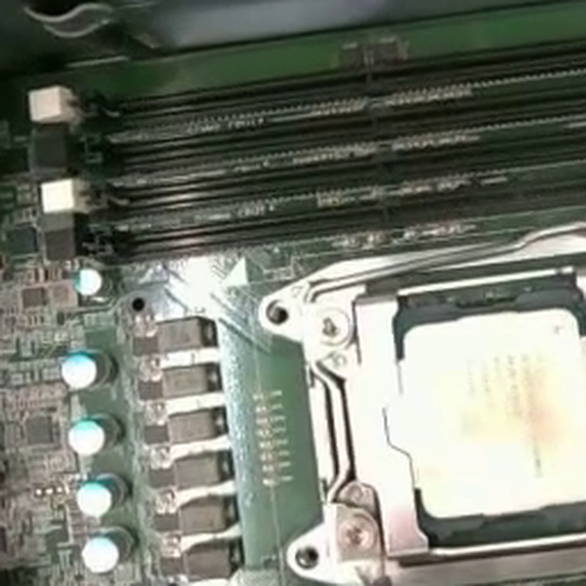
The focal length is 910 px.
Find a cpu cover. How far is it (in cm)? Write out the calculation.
Pixel: (367, 385)
Endpoints: (481, 256), (520, 574)
Apparent span = sqrt((520 - 481)^2 + (574 - 256)^2) = 320 px
Real span: about 7.2 cm
Depth = focal length * real span / apparent span = 910 * 7.2 / 320 = 20.5 cm
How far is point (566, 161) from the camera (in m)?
0.205
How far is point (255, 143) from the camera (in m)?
0.206
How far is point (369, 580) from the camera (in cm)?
20.5
